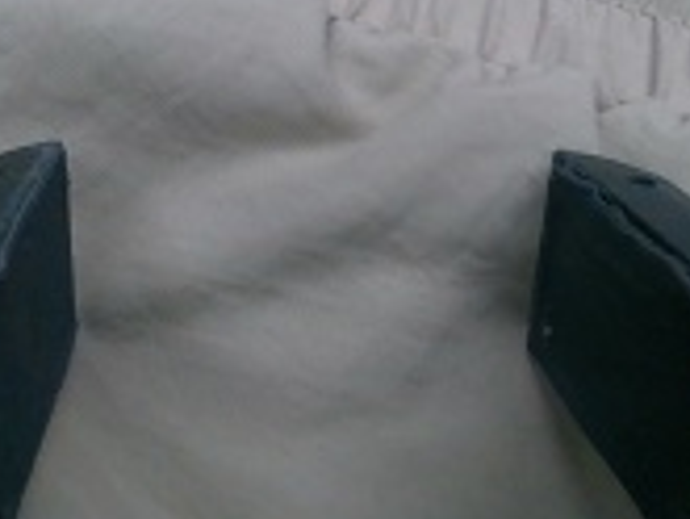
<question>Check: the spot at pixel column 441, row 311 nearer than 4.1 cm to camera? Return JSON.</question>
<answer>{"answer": false}</answer>
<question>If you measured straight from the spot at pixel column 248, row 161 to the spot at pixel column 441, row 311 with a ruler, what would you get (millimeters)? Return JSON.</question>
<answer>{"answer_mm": 29}</answer>
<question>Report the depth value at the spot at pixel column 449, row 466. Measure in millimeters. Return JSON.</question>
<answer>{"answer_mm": 95}</answer>
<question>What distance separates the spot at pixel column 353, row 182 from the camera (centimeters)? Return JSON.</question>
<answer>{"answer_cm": 10.5}</answer>
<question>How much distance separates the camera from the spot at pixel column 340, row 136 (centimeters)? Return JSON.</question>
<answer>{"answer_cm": 11.3}</answer>
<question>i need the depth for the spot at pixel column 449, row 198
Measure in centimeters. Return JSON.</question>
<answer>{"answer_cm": 10.5}</answer>
